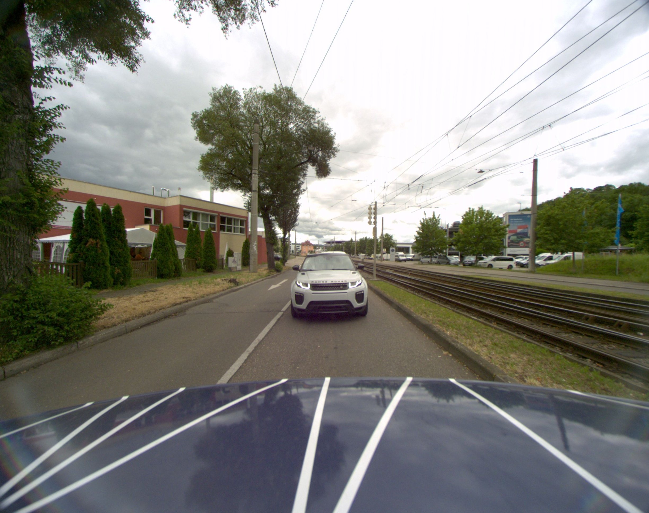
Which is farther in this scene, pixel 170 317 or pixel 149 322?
pixel 170 317

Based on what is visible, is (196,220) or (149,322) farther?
(196,220)

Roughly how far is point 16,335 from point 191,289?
21.2ft

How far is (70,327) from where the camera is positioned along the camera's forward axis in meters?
4.14

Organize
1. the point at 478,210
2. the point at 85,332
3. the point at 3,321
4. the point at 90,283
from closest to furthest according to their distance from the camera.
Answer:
1. the point at 3,321
2. the point at 85,332
3. the point at 90,283
4. the point at 478,210

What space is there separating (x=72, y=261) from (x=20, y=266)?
280 inches

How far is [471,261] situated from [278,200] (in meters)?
33.4

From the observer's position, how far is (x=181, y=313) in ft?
23.4

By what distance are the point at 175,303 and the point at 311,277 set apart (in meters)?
4.73

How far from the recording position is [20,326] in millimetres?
3719

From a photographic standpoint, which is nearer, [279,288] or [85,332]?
[85,332]

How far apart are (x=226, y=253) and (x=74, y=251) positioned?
14.9m

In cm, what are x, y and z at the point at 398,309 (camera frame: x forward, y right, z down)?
(671, 207, 146)

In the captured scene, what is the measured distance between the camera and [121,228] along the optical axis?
1058 cm

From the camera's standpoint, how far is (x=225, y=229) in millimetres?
29266

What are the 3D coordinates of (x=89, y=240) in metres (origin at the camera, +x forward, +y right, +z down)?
(9.41, -8.98, -0.60)

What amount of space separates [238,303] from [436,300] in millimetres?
7280

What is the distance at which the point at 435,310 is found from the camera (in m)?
6.69

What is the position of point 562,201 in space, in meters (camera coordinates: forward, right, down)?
(21.29, 21.34, -4.95)

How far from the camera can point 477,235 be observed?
31.3m

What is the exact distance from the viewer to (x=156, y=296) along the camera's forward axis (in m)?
8.74

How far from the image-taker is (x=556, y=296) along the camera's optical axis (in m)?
9.84

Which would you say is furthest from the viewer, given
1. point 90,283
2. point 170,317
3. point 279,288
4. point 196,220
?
point 196,220
